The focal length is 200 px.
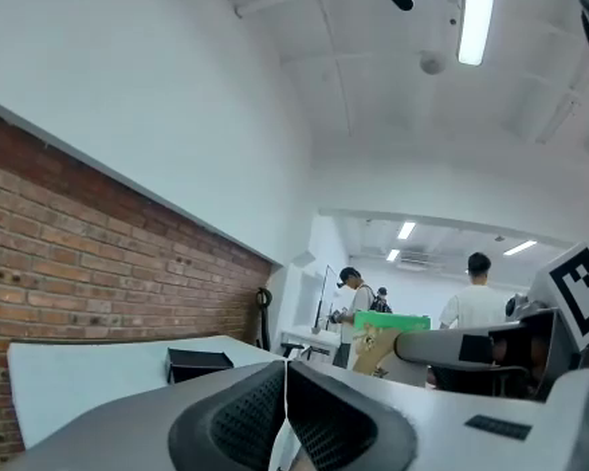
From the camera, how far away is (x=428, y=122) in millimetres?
1897

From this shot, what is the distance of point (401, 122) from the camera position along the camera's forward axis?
201.4 cm

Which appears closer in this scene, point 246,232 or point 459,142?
point 246,232

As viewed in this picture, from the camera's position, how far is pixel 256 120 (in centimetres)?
134.7

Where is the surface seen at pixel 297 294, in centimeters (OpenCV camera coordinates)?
(3.4, 67.1, 223.2)

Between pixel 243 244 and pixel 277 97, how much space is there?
127.1cm

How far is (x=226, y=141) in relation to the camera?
108.9 cm

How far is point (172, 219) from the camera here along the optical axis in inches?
37.43

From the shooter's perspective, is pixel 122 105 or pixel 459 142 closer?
pixel 122 105

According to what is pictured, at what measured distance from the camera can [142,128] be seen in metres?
0.630

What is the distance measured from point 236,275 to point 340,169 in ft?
5.424

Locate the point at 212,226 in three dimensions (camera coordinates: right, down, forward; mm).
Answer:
(-449, -58, 1070)

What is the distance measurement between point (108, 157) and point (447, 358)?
925 mm

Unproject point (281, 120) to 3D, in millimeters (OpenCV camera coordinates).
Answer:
(-109, -1013, 1681)

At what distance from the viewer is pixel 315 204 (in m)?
2.205

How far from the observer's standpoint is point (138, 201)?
0.771 metres

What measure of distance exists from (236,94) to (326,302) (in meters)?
3.008

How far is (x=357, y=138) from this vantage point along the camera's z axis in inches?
94.09

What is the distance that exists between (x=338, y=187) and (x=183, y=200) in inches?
68.45

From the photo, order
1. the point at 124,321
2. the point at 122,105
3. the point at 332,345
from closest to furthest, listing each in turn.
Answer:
the point at 122,105 < the point at 124,321 < the point at 332,345

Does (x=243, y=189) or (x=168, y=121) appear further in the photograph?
(x=243, y=189)

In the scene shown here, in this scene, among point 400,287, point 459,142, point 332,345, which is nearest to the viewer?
point 332,345

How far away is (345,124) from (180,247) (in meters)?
2.222
